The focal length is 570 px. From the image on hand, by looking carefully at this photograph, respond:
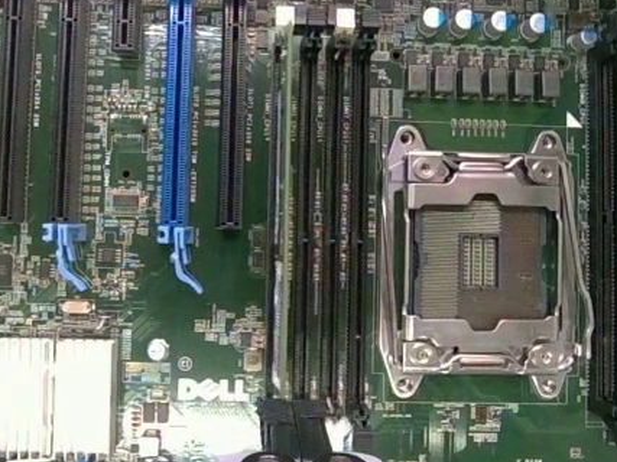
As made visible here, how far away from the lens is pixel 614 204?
0.233 metres

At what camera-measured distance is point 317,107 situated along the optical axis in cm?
22.0

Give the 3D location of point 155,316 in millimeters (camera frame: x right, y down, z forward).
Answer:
(-58, 33, 214)

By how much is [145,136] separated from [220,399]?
104mm

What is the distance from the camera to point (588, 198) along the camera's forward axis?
0.764 feet

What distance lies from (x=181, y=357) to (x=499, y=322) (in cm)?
12.2

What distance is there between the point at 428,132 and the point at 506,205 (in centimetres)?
4.1

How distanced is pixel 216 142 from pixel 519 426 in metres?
0.161

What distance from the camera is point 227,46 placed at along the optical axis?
21.3cm

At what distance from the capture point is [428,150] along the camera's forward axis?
0.223m

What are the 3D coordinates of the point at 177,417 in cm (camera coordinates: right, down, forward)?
(-5.0, 7.1, 21.4)

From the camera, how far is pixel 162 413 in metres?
0.213

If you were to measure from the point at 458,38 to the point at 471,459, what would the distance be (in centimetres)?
16.5

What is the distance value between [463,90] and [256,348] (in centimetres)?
12.7

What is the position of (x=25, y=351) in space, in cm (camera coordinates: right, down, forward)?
(-10.3, 4.4, 20.0)

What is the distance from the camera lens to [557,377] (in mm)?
229

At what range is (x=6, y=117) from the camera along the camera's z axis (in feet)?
0.658

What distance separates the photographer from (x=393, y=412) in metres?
0.223
